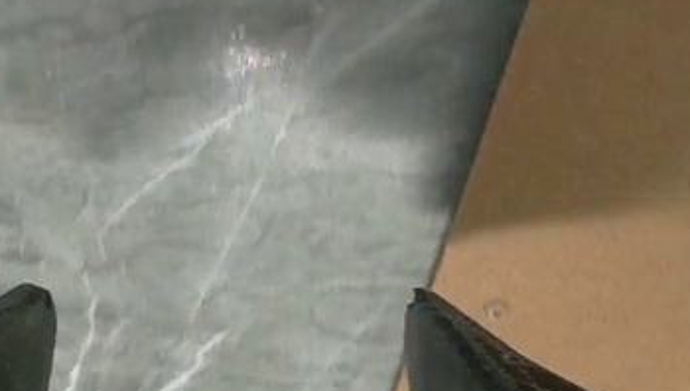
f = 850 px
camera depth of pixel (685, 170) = 0.16 meters.
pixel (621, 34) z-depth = 0.14 meters.
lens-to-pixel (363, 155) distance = 0.16 meters.
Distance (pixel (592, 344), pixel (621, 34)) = 0.07 meters.
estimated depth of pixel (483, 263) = 0.17 meters.
